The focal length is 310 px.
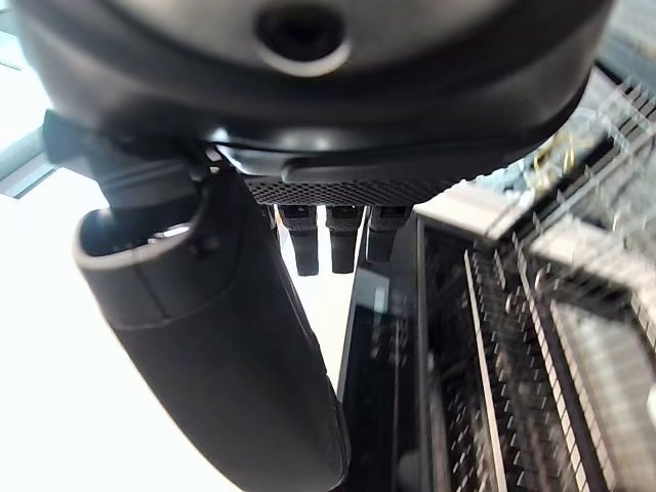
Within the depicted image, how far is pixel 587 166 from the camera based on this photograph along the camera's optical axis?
1.631ft

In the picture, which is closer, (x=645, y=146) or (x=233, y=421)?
(x=233, y=421)

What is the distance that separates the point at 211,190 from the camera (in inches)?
2.18

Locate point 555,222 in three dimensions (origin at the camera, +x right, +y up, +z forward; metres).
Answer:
(0.420, 0.063, 0.568)

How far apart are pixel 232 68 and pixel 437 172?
0.042m

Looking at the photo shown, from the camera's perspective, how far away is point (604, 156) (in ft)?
1.552

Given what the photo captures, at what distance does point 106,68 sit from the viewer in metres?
0.042

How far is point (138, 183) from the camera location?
0.169 ft

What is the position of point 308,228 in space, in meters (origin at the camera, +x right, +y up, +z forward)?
(-0.009, 0.015, 0.156)

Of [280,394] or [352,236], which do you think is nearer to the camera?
[280,394]

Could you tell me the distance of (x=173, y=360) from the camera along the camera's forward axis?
0.059 m

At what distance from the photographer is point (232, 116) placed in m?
0.049

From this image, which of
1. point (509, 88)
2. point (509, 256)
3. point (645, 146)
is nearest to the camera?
point (509, 88)

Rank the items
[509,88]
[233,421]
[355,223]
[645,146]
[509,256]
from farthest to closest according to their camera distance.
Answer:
[509,256] → [645,146] → [355,223] → [233,421] → [509,88]

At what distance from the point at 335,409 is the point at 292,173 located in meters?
0.072

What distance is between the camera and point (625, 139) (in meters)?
0.438

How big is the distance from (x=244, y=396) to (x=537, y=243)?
67.8cm

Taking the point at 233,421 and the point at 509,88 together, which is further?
the point at 233,421

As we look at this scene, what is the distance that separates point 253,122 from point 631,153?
61.4cm

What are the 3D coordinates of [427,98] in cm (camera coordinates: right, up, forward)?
(1.6, 2.5, 4.9)

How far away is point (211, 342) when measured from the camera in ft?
0.194

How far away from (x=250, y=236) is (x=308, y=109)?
0.026 meters

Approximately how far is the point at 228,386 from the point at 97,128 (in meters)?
0.052
